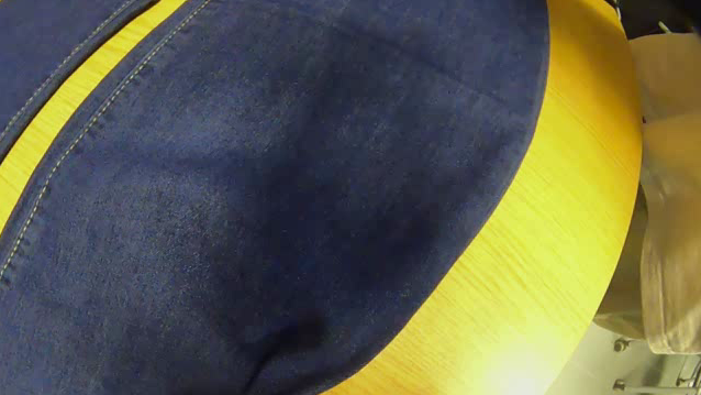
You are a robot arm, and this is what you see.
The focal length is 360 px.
(1) At what distance from the camera does the jeans near (219, 154) appear, in m? Format: JSON
Solution: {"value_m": 0.13}
(2) If you stretched a string from the point at (0, 299) straight to the yellow wooden table near (504, 308), how long would it be, in m? Format: JSON
Solution: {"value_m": 0.23}
(3) I'd like to know how much farther the yellow wooden table near (504, 308) is than the point at (215, 353) from where the camera is. Use m. Format: JSON
Solution: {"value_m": 0.03}
(4) Which sits in front relative to the camera, the point at (397, 35) or the point at (0, 299)? Format: JSON
Solution: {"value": "point at (0, 299)"}
